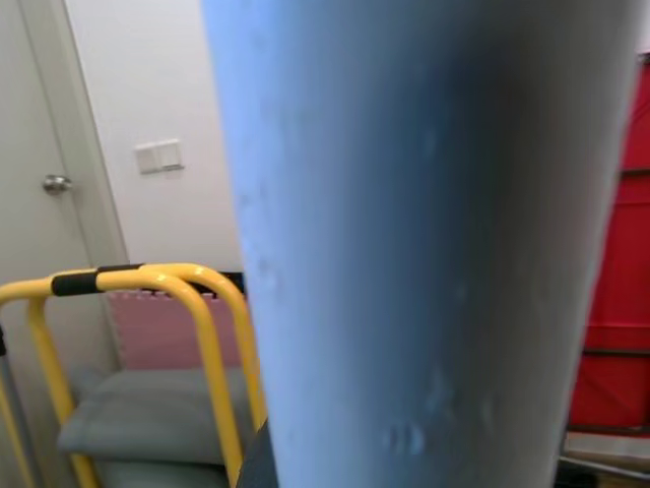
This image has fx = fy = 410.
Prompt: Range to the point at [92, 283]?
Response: about 74.6 centimetres

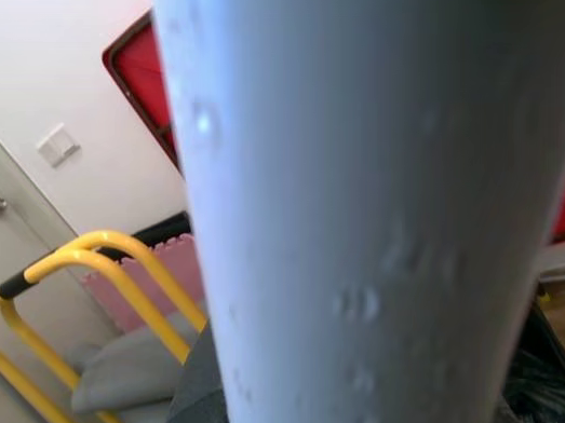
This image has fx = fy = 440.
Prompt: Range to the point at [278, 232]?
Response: about 4.8 centimetres

